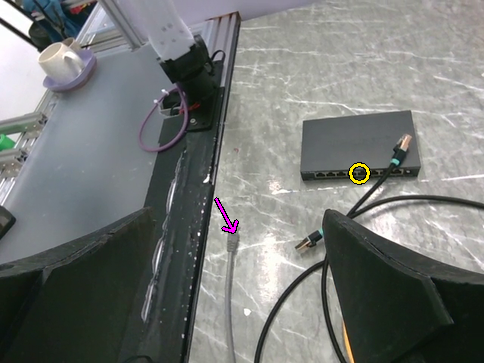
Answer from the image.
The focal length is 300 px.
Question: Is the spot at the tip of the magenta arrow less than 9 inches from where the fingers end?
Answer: no

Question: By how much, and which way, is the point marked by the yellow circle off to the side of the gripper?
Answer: right by 6.3 inches

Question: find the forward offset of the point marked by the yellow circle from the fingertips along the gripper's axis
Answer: approx. 7.7 inches

